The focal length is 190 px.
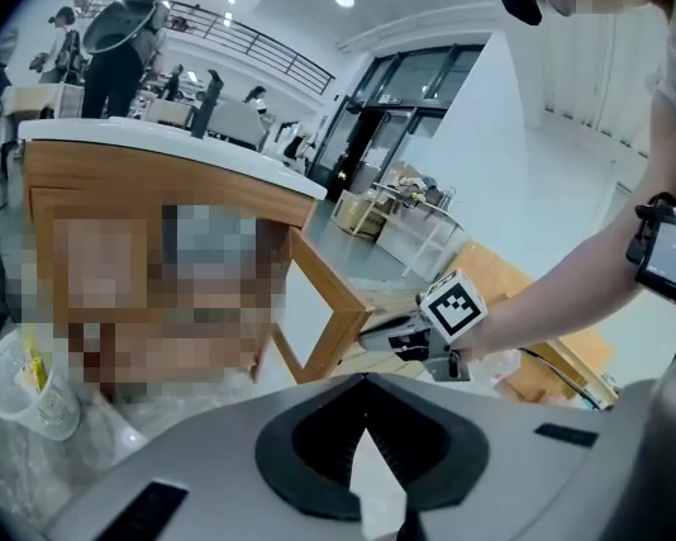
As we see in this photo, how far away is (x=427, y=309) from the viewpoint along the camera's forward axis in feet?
0.732

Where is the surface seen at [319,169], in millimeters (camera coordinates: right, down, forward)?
(-448, -2296, 4112)

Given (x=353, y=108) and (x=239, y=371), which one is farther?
(x=353, y=108)

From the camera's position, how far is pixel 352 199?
2447mm

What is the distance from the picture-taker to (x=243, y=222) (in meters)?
0.369

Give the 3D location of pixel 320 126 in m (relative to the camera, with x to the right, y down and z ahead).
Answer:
(-0.494, -3.548, 4.148)

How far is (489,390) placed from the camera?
3.851 feet

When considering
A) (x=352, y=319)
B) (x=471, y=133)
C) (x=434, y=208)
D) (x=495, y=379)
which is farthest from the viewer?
(x=471, y=133)

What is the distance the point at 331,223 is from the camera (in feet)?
8.276

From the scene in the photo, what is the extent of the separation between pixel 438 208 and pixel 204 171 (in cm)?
173.7

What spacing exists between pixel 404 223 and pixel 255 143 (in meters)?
1.795

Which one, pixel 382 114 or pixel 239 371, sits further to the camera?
pixel 382 114

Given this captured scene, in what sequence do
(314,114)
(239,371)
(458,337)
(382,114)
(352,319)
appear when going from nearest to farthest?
(458,337)
(352,319)
(239,371)
(382,114)
(314,114)

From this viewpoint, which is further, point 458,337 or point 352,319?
point 352,319

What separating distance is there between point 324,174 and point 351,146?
2.825 ft

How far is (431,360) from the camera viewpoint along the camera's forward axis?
0.246 metres

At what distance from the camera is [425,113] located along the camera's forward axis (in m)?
2.757

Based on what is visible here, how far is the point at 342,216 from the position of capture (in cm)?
255.5

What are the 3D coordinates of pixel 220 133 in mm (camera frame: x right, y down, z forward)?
(-799, -912, 1054)

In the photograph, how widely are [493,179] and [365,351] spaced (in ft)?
7.997

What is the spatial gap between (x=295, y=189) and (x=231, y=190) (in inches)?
4.86

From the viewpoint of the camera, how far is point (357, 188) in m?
3.717

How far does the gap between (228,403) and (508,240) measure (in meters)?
2.665
